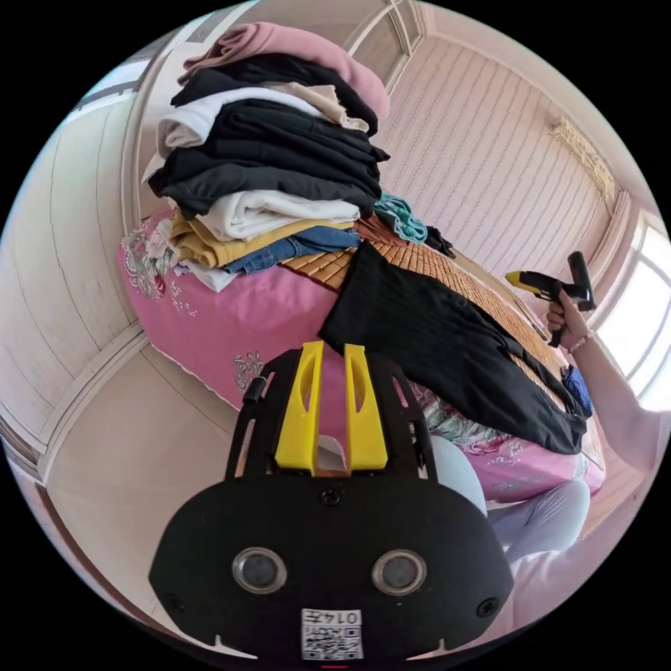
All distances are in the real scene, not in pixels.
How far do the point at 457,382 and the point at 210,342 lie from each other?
1.706 ft

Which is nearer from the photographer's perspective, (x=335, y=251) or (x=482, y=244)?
(x=335, y=251)

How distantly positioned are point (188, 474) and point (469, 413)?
96.8cm

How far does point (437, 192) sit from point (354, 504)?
3041 millimetres

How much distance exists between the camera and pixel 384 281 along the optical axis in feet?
1.52

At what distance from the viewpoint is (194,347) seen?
44.8 centimetres

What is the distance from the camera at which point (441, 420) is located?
0.31 m

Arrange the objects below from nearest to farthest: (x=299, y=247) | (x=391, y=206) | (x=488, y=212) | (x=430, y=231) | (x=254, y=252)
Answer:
(x=254, y=252)
(x=299, y=247)
(x=391, y=206)
(x=430, y=231)
(x=488, y=212)

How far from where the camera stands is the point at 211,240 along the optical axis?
9.88 inches

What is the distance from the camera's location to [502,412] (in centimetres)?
29.5

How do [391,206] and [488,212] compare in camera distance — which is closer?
[391,206]

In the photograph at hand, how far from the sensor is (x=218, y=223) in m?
0.21

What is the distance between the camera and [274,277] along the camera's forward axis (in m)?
0.36

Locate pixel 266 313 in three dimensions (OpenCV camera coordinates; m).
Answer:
(-0.123, -0.050, 0.319)

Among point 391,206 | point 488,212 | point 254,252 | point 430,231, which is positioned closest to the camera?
point 254,252

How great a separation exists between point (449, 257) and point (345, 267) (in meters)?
1.40

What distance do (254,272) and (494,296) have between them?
1.51 meters

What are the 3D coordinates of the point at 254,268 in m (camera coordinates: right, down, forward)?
(-0.152, -0.134, 0.319)

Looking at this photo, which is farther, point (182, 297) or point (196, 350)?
point (196, 350)

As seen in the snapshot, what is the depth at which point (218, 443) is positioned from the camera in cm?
68.5

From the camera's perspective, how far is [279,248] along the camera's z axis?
1.134 ft

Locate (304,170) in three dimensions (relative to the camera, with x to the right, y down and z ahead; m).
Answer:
(-0.057, -0.282, 0.246)

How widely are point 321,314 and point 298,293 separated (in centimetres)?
6.2
